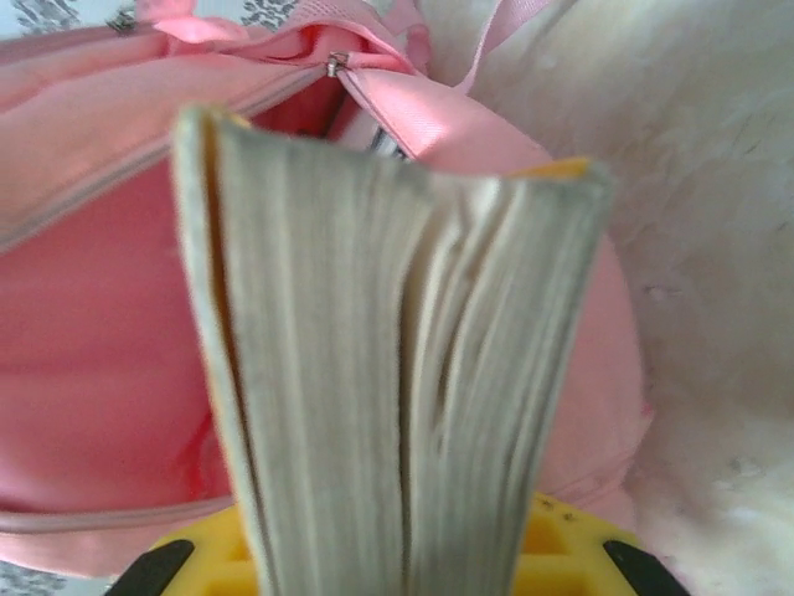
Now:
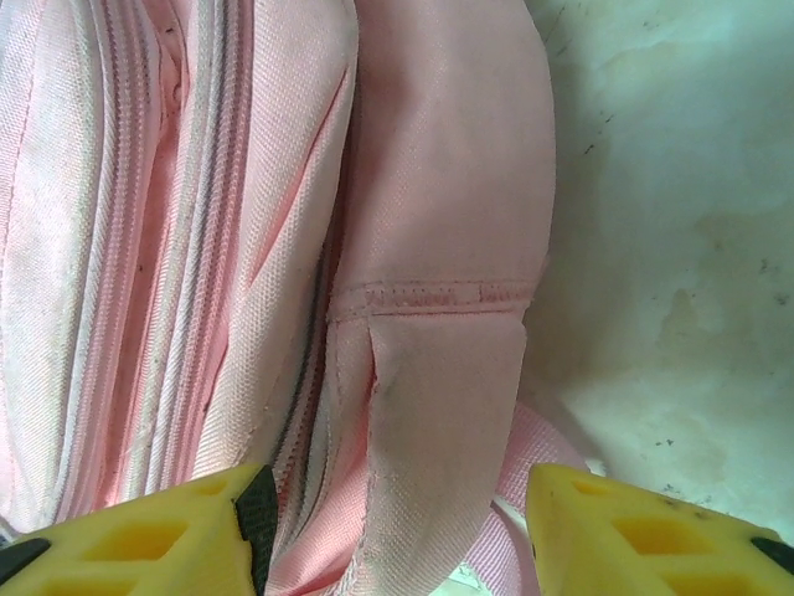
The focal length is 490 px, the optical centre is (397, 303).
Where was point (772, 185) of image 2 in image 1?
out of view
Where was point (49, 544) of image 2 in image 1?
on the gripper
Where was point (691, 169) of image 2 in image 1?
out of view
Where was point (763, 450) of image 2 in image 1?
out of view
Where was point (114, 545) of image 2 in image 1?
on the gripper
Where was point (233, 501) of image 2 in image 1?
on the gripper
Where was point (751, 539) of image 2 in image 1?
on the gripper
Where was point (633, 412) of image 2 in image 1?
out of view
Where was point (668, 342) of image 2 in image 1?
out of view
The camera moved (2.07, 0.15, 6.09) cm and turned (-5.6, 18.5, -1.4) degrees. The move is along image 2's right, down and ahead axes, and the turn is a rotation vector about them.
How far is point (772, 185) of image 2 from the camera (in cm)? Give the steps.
Same point in image 1: out of view, so can't triangulate
Estimated depth ≈ 10.5 cm
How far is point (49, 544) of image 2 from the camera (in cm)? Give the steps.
Same point in image 1: it moves with the camera, so can't triangulate
Estimated depth ≈ 6.3 cm
